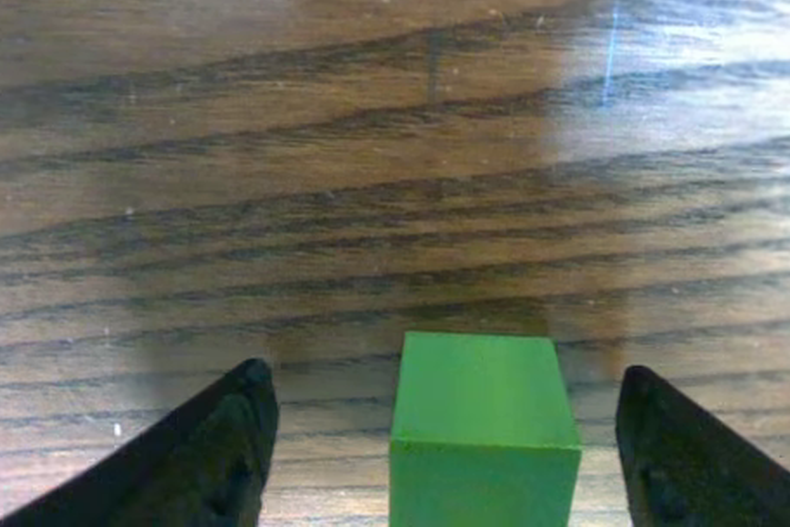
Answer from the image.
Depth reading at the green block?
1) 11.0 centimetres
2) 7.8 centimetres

2

